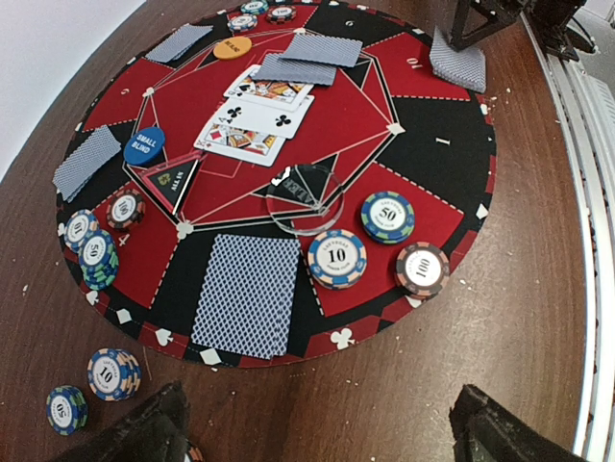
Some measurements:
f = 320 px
(1) how far to strafe and how far to raise or lower to aim at the blue button
Tell me briefly.
Solution: Translate 17.5 cm to the left and 5.6 cm up.
(2) Please estimate how far the blue button lies ahead of the gripper tips along its pointing axis. Tell me briefly.
Solution: 23.6 cm along the approach axis.
(3) How far is the card at <282, 95> from the end effector fingertips? Tell me briefly.
Solution: 28.5 cm.
